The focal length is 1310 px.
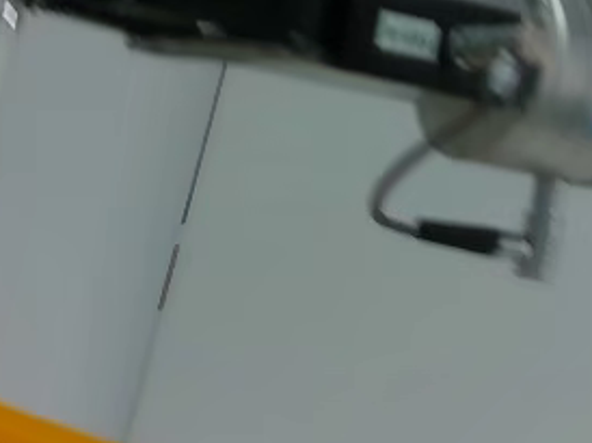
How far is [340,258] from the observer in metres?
0.827

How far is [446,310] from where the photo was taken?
80.3cm

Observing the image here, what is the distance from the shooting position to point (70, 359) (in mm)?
777

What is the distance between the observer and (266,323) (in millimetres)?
839

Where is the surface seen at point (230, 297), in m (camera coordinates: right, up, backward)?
(-0.042, -0.049, -0.849)

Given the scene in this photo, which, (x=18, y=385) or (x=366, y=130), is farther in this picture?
(x=366, y=130)

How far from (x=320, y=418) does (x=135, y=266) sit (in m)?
0.148

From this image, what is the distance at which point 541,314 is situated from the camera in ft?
2.574

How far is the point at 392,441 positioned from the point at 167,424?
0.148 m

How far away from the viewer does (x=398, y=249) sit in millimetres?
816

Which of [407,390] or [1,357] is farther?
[407,390]

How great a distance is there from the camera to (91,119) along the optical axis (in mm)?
734

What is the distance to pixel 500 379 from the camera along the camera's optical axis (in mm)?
789

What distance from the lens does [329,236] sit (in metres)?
0.831

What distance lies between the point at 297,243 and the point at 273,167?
52 mm

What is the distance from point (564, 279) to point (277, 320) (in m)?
0.176

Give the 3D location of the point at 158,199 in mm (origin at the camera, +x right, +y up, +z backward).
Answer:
(-87, 14, -830)

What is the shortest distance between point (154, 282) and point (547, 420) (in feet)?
0.839

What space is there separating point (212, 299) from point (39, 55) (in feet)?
0.788

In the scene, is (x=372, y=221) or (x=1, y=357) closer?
(x=1, y=357)

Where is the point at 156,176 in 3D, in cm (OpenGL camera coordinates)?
(-8.7, 2.8, -82.0)
